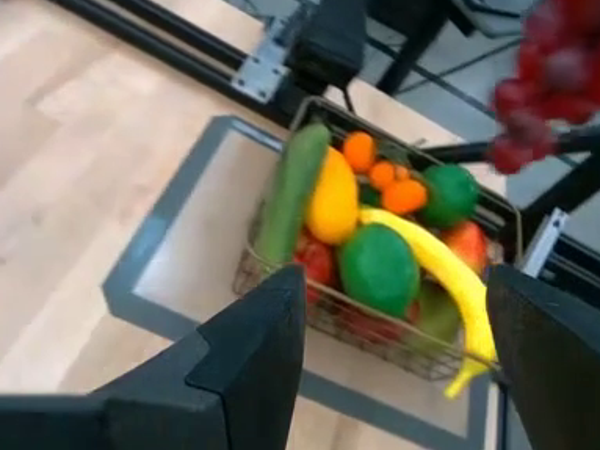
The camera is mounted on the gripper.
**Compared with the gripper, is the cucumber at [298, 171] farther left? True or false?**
True.

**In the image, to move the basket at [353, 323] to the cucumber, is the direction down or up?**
Up.

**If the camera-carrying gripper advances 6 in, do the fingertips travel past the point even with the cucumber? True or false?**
False.

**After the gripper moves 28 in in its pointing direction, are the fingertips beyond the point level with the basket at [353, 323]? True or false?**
True.

